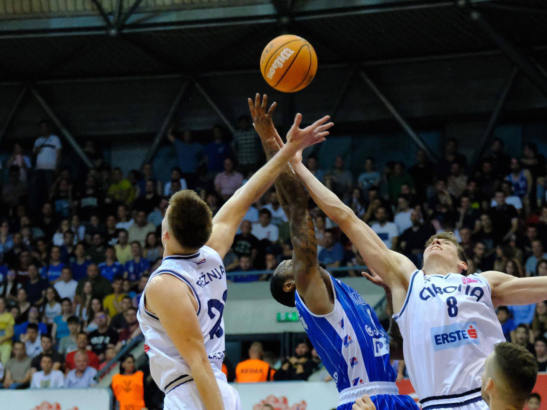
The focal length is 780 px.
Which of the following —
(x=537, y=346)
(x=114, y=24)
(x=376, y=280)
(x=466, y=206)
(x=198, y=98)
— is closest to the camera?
(x=376, y=280)

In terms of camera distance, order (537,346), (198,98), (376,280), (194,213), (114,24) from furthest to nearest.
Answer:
(198,98)
(114,24)
(537,346)
(376,280)
(194,213)

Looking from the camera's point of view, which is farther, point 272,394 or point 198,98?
point 198,98

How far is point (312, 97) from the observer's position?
20194 millimetres

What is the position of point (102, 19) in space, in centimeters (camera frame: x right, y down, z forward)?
(-385, -417, 1754)

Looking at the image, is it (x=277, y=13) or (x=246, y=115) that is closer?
(x=277, y=13)

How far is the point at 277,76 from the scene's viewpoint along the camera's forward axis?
6750 mm

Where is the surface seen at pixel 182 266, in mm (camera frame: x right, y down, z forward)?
(-518, 346, 4400)

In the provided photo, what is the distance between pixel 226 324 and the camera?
49.7ft

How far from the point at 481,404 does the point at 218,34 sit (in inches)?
562

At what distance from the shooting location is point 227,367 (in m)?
13.4

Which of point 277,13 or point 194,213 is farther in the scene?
point 277,13

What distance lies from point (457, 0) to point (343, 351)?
11.4 meters

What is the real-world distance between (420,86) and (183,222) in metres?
15.7

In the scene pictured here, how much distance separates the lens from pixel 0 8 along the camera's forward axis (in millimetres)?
17755

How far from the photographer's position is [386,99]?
19.3 metres

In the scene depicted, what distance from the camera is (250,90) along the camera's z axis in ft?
66.9

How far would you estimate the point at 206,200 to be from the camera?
16782 millimetres

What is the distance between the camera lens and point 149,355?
447 centimetres

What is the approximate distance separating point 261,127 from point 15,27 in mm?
13738

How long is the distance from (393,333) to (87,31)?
13.8m

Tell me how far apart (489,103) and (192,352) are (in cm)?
1571

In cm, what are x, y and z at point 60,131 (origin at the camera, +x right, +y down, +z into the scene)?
(-583, -201, 2131)
